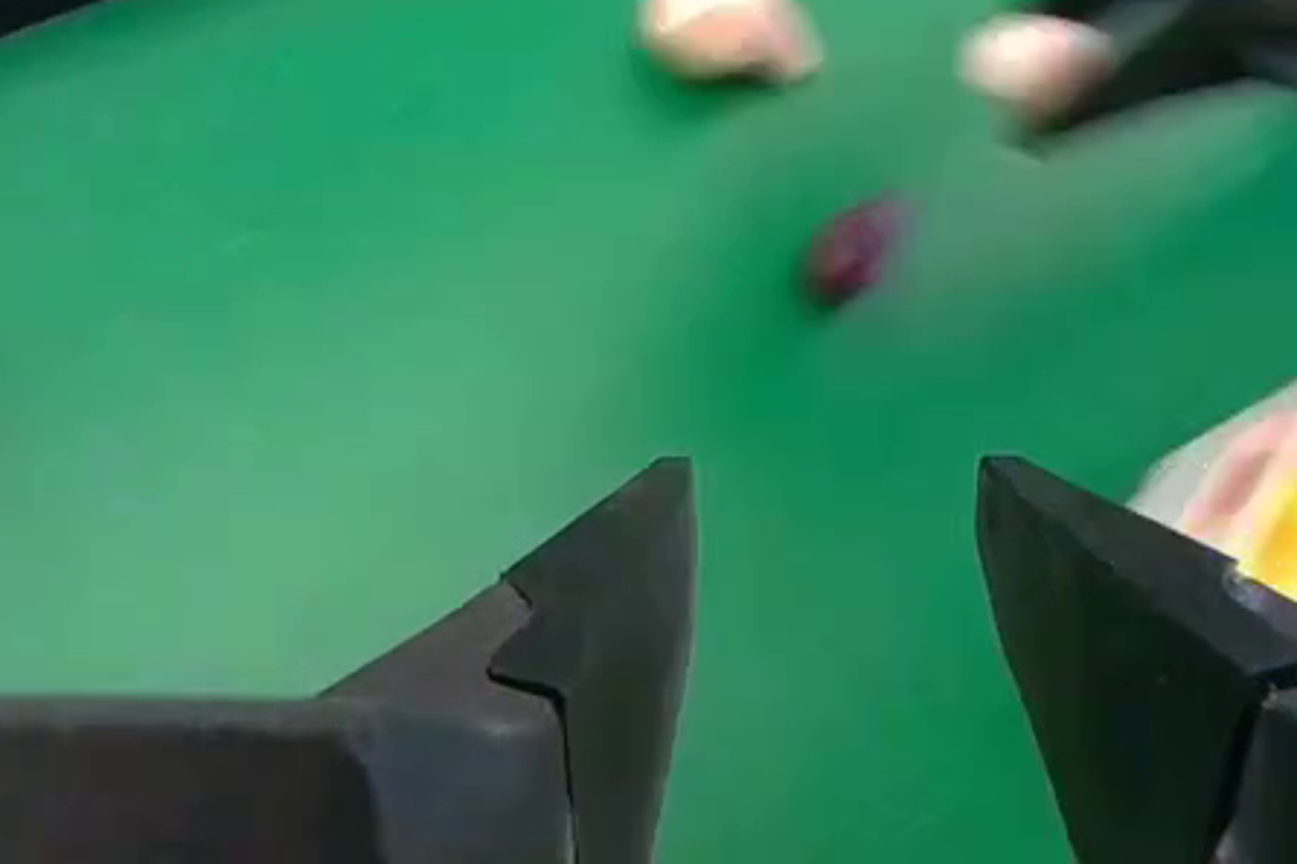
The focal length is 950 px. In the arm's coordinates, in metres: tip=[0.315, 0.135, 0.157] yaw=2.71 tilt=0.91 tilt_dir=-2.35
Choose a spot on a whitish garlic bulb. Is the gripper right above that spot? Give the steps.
Whitish garlic bulb: at (725, 30)
Spot straight below the gripper: (540, 695)
Gap right in the image ~ 0.032 m
Gap up in the image ~ 0.208 m
Image right, in the arm's axes = (cos(yaw), sin(yaw)) = (cos(2.71), sin(2.71)) = (-0.908, 0.418)
Image up, in the arm's axes = (-sin(yaw), cos(yaw)) = (-0.418, -0.908)
Move = gap right * image right + gap up * image up = 0.032 * (-0.908, 0.418) + 0.208 * (-0.418, -0.908) = (-0.116, -0.175) m
Goal = tip + move = (0.315, 0.135) + (-0.116, -0.175) = (0.199, -0.040) m
Length of the move = sqrt((-0.116)**2 + (-0.175)**2) = 0.210 m
Lined up (within 0.02 m)? 0.210 >= 0.02, so no
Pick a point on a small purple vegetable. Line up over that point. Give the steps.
Small purple vegetable: at (853, 242)
Spot straight below the gripper: (540, 695)
Gap right in the image ~ 0.081 m
Gap up in the image ~ 0.141 m
Image right, in the arm's axes = (cos(yaw), sin(yaw)) = (cos(2.71), sin(2.71)) = (-0.908, 0.418)
Image up, in the arm's axes = (-sin(yaw), cos(yaw)) = (-0.418, -0.908)
Move = gap right * image right + gap up * image up = 0.081 * (-0.908, 0.418) + 0.141 * (-0.418, -0.908) = (-0.132, -0.094) m
Goal = tip + move = (0.315, 0.135) + (-0.132, -0.094) = (0.183, 0.041) m
Length of the move = sqrt((-0.132)**2 + (-0.094)**2) = 0.162 m
Lined up to begin with (within 0.02 m)? 0.162 >= 0.02, so no
